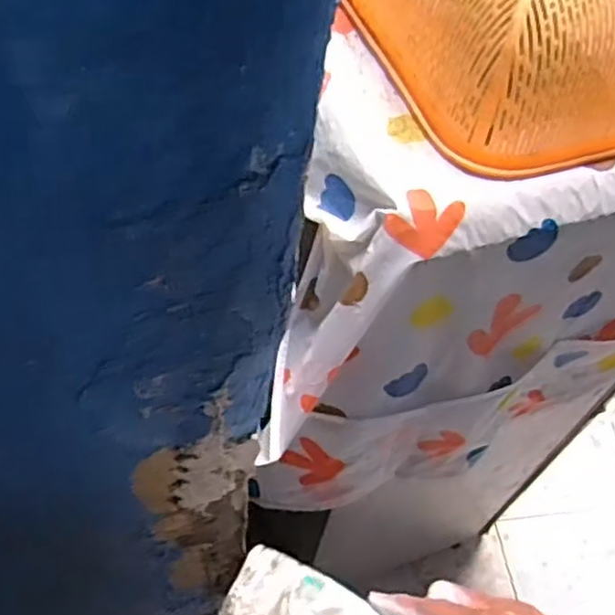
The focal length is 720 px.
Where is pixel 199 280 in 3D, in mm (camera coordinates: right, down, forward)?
(-34, -8, 230)

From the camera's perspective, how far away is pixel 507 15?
0.484m

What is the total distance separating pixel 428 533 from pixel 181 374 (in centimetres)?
122.8

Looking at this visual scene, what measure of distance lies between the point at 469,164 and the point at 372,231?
0.301ft

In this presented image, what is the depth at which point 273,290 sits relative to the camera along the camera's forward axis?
239mm

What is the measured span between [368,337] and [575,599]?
3.728 ft

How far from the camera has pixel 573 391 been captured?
84.1 centimetres

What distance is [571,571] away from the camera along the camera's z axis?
1.455 meters

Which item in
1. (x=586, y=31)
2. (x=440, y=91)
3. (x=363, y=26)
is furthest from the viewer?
(x=363, y=26)

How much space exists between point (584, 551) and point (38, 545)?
43.14 inches

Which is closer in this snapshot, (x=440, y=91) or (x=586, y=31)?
(x=586, y=31)

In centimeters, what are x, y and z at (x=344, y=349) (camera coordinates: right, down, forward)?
(2.9, 3.4, 55.1)

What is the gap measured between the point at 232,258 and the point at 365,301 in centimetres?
31.6

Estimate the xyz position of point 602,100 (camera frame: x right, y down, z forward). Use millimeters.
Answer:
(216, -149, 526)

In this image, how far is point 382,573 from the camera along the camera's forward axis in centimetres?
138.5

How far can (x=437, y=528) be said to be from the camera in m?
1.400

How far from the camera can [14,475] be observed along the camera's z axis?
4.080ft

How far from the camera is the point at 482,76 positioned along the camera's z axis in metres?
0.507

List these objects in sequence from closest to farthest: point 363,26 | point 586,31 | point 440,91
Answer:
1. point 586,31
2. point 440,91
3. point 363,26

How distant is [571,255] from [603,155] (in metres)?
0.081

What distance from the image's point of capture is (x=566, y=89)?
506 millimetres
